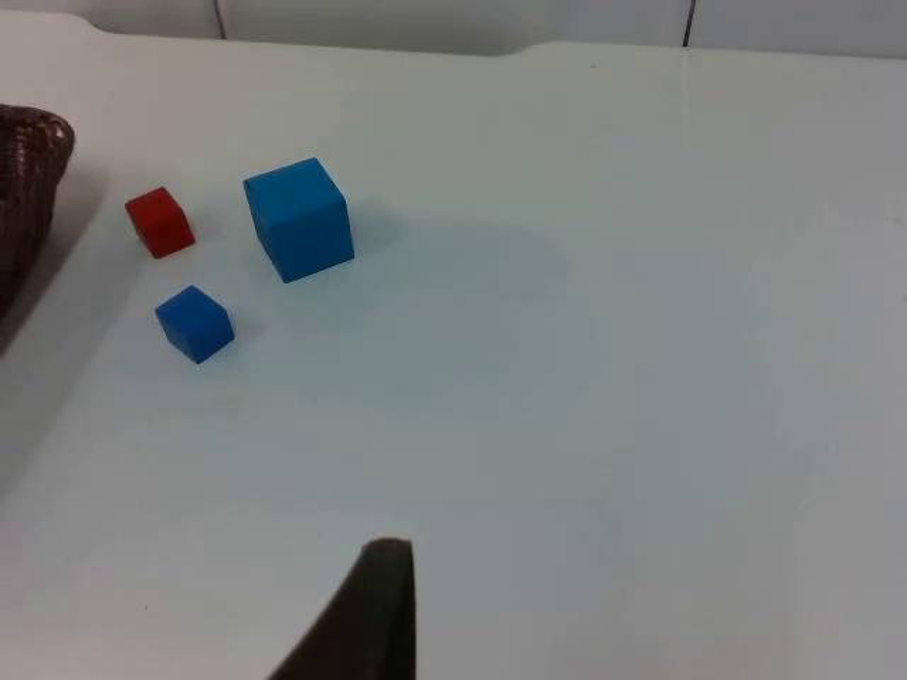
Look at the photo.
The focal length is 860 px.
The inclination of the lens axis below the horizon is 48°.
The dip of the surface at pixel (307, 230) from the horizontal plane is 86°.
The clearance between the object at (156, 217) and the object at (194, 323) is 7.0 centimeters.
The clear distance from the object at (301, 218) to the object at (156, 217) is 4.9 centimeters.
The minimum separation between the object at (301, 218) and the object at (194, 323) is 4.6 centimeters.
